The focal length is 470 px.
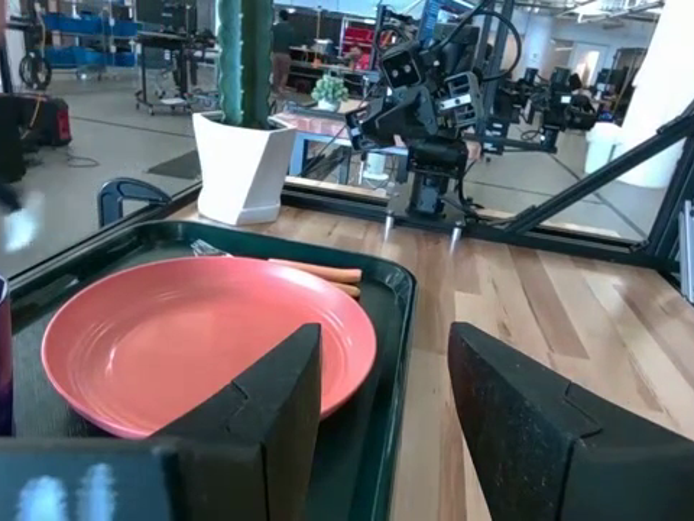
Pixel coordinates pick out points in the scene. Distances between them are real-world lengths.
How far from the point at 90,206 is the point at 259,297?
2.76m

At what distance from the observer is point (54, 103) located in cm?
353.8

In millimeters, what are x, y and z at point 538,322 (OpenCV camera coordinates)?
(213, 68, 518)

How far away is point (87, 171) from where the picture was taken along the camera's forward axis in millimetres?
3392

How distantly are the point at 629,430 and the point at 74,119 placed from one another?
18.497 feet

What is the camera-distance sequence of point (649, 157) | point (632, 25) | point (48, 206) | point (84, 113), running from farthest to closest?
point (84, 113)
point (632, 25)
point (48, 206)
point (649, 157)

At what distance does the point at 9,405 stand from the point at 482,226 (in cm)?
64.2

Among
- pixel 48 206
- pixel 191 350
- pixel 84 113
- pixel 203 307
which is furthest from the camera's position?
pixel 84 113

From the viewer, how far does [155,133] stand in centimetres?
453.1

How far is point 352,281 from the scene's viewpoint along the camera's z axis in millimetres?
542

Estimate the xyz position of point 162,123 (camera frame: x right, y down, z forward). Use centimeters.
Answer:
(-196.5, -145.5, 498.6)

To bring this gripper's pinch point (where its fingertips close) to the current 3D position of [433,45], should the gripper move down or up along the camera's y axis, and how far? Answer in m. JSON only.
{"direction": "up", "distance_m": 0.289}

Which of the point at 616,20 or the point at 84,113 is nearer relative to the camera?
the point at 616,20

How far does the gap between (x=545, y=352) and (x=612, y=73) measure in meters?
4.37

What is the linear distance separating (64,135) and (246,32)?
382.8 centimetres

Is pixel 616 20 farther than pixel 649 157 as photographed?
Yes

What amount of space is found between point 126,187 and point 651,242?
0.78 metres

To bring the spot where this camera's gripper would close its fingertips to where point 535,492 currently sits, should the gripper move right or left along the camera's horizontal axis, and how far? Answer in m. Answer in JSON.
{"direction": "right", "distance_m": 0.017}

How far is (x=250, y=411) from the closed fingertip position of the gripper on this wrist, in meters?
0.05

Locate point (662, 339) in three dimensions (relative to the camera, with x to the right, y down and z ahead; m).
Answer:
(0.351, 0.088, 0.513)

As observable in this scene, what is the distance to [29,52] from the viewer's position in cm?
383.2

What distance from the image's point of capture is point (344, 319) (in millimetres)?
426

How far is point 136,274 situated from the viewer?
17.19 inches

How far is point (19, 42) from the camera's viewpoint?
3.70 meters

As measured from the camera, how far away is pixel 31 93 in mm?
3545

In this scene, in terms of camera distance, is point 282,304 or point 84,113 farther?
point 84,113

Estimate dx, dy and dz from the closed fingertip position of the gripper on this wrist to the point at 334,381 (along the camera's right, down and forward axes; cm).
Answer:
(-2.0, 7.3, 25.1)
